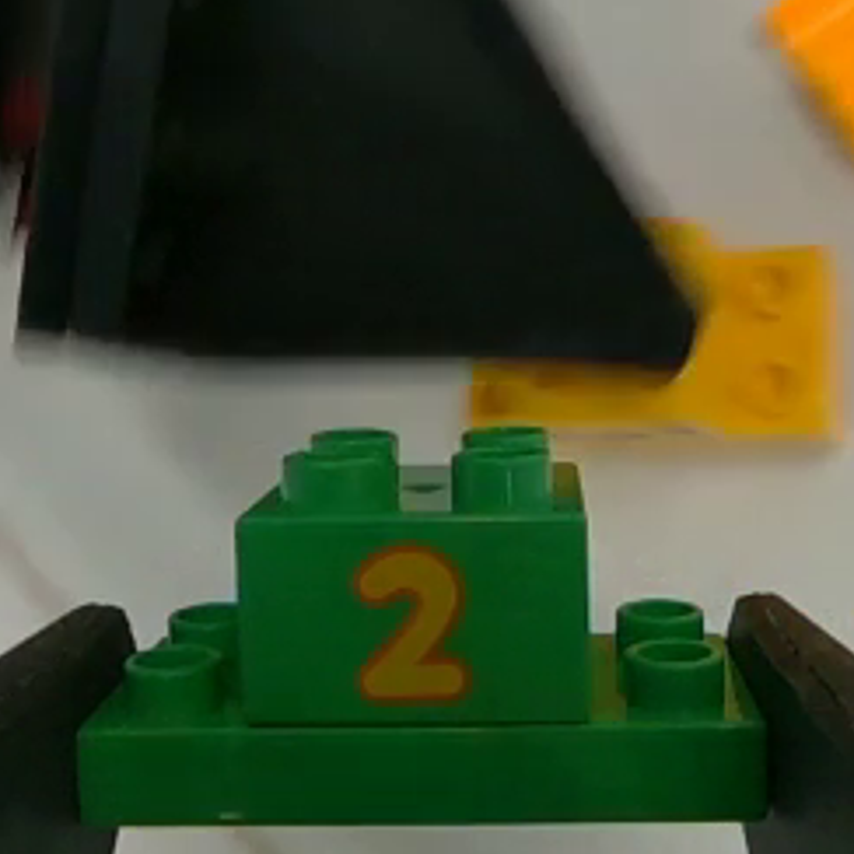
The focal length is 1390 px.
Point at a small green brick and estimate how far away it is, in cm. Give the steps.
Location: (670, 747)
Endpoints: (78, 737), (760, 728)
Size in the image = √((760 - 78)² + (737 - 728)²) = 682 px
Actual size ≈ 6.1 cm
Depth = focal length × actual size / size in the image = 1390 × 6.1 / 682 = 12.4 cm
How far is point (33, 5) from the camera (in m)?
0.14
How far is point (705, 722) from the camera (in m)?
0.12
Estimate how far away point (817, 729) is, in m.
0.11
